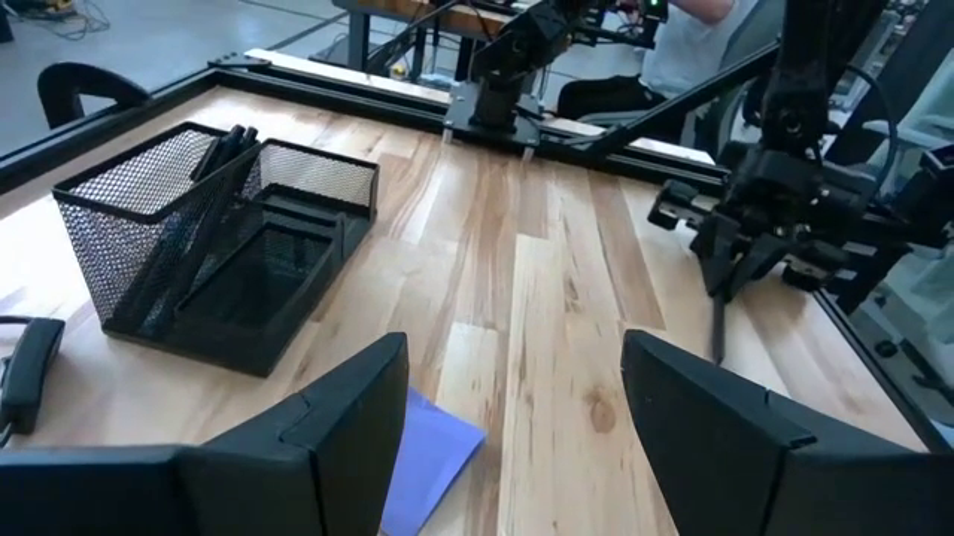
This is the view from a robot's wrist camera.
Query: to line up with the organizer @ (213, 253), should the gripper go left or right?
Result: Left
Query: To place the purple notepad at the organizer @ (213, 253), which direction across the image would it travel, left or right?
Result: Left
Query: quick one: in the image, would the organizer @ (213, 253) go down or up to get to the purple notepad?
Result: Down
